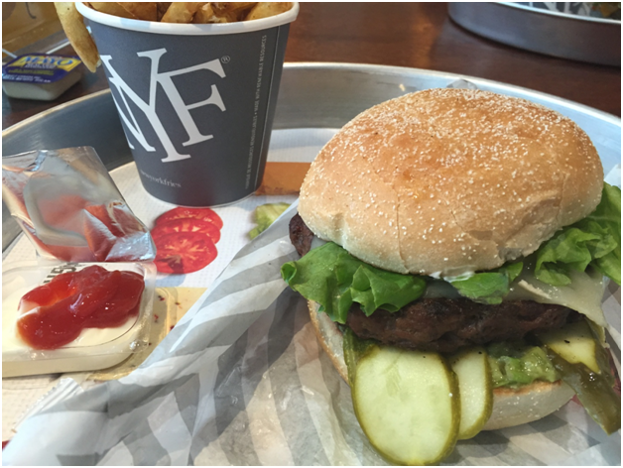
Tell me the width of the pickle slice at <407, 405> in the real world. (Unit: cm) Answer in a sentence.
To fit around the pickle slice at <407, 405>, the fingers should spread 3.9 cm.
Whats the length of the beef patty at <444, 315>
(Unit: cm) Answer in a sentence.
Along its longest axis, the beef patty at <444, 315> measures 10.5 cm.
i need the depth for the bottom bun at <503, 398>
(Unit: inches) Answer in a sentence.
The camera sees the bottom bun at <503, 398> at a depth of 9.1 in.
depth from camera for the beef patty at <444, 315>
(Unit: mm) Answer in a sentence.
The beef patty at <444, 315> lies at roughly 229 mm from the camera.
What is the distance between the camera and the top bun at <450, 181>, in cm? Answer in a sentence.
The distance from the camera to the top bun at <450, 181> is 22.3 cm.
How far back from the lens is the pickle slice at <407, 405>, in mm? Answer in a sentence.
The estimated depth of the pickle slice at <407, 405> from the camera is 232 mm.
